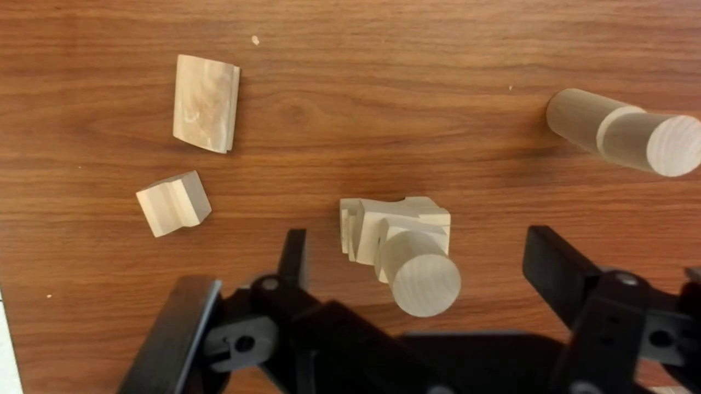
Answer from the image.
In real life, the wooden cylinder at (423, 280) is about 39 millimetres long.
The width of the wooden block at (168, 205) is 38 millimetres.
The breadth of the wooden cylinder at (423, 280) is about 27 millimetres.
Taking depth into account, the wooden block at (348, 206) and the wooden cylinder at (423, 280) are 102 millimetres apart.
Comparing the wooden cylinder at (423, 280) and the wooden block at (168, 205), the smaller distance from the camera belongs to the wooden cylinder.
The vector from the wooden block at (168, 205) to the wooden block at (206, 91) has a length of 74 millimetres.
